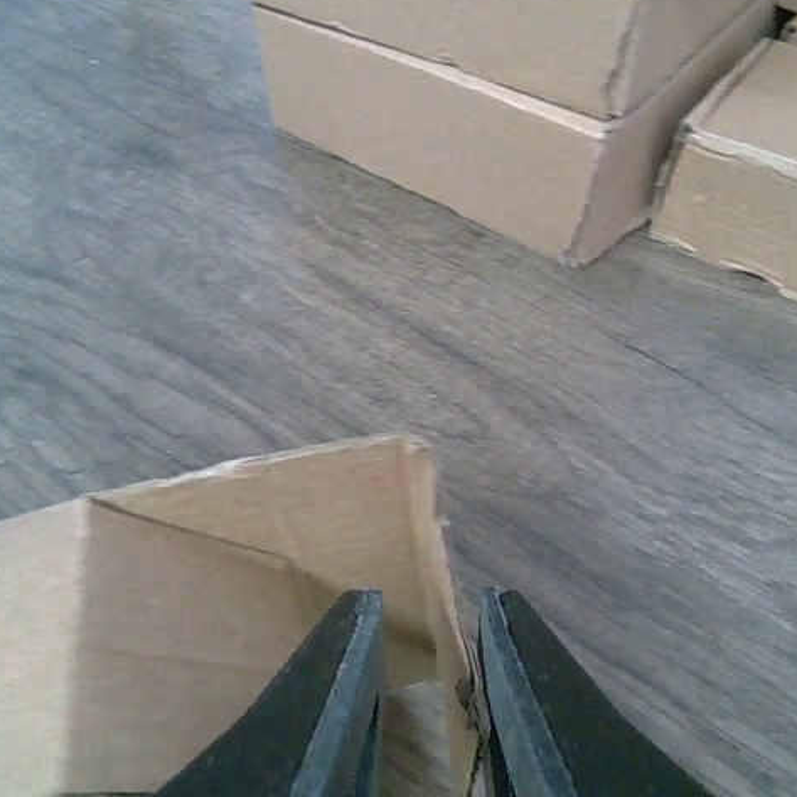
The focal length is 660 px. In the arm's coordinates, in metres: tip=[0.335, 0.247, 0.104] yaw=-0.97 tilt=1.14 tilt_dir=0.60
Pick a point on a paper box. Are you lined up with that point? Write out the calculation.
Paper box: at (560, 181)
Spot straight below the gripper: (425, 761)
Offset right in the picture ~ 0.050 m
Offset up in the picture ~ 0.190 m
Picture right, in the arm's axes = (cos(yaw), sin(yaw)) = (cos(-0.97), sin(-0.97)) = (0.565, -0.825)
Picture up, in the arm's axes = (-sin(yaw), cos(yaw)) = (0.825, 0.565)
Move = offset right * picture right + offset up * picture up = 0.050 * (0.565, -0.825) + 0.190 * (0.825, 0.565) = (0.185, 0.066) m
Goal = tip + move = (0.335, 0.247) + (0.185, 0.066) = (0.520, 0.313) m
Length of the move = sqrt(0.185**2 + 0.066**2) = 0.196 m
Lined up (within 0.02 m)? 0.196 >= 0.02, so no
